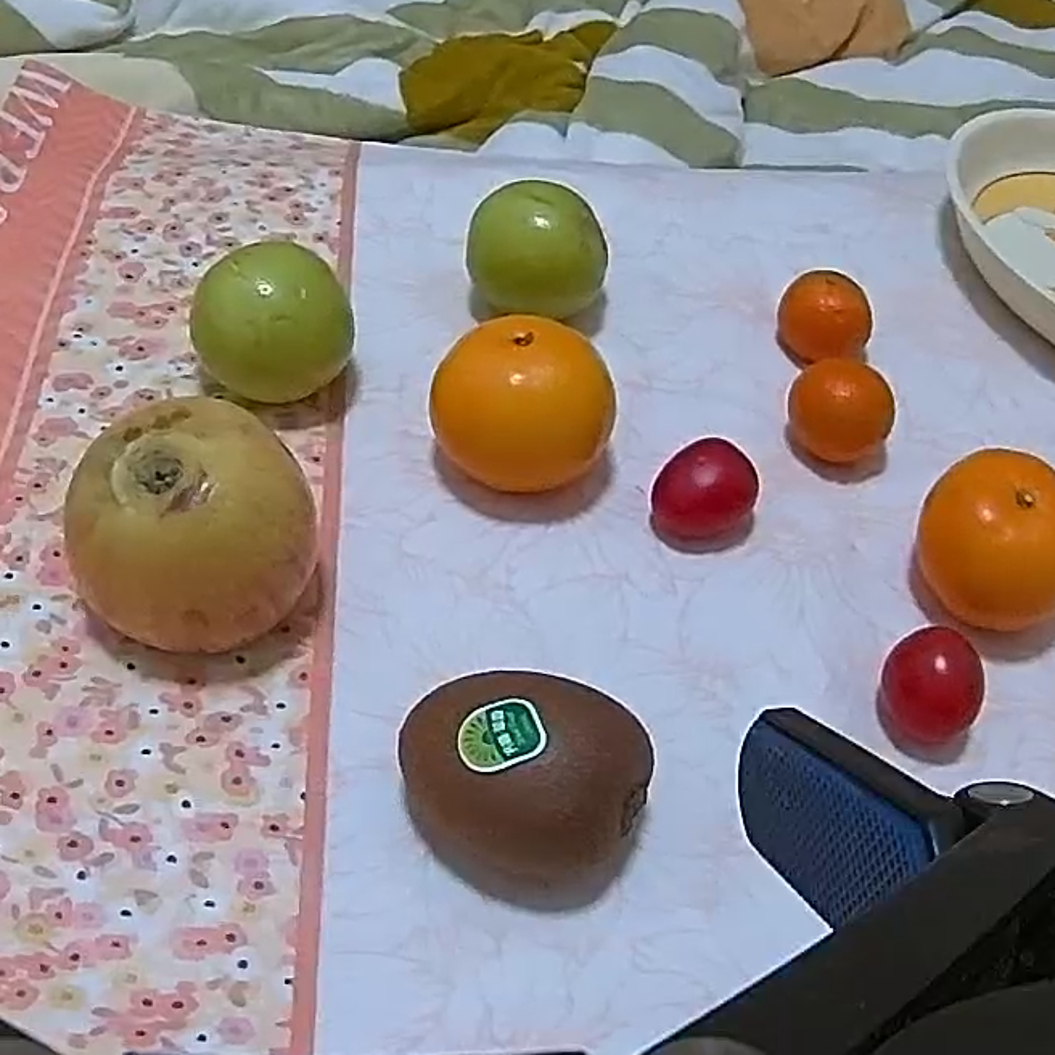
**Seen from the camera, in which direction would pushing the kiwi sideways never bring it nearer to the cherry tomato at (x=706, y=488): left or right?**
left

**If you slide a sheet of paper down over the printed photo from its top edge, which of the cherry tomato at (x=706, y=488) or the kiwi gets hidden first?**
the cherry tomato

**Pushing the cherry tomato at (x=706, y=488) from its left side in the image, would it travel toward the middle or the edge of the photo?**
the edge

